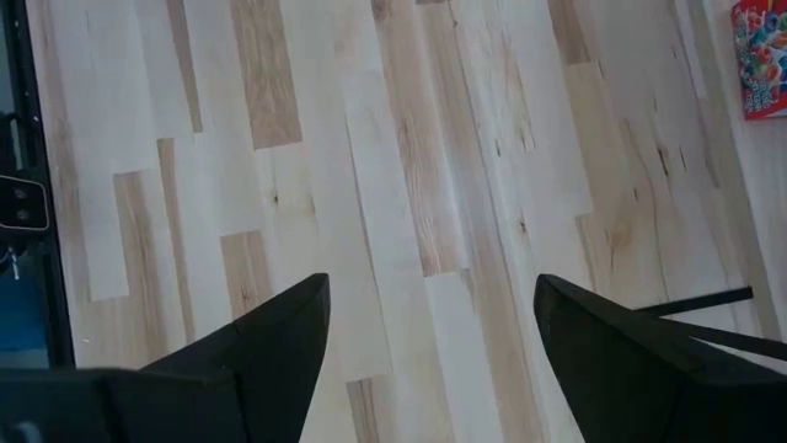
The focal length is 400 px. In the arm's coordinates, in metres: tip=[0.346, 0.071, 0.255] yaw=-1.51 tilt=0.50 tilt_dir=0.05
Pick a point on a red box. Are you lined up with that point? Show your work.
Red box: at (766, 94)
Going straight down, the gripper lands at: (405, 285)
Offset right in the picture ≈ 0.205 m
Offset up in the picture ≈ 0.112 m
Picture right, in the arm's axes = (cos(yaw), sin(yaw)) = (cos(-1.51), sin(-1.51)) = (0.061, -0.998)
Picture up, in the arm's axes = (-sin(yaw), cos(yaw)) = (0.998, 0.061)
Move = offset right · picture right + offset up · picture up = 0.205 · (0.061, -0.998) + 0.112 · (0.998, 0.061) = (0.124, -0.198) m
New position = tip + move = (0.346, 0.071) + (0.124, -0.198) = (0.470, -0.127) m
Distance to move = √(0.124² + (-0.198)²) = 0.234 m
Lined up (within 0.02 m)? 0.234 ≥ 0.02, so no
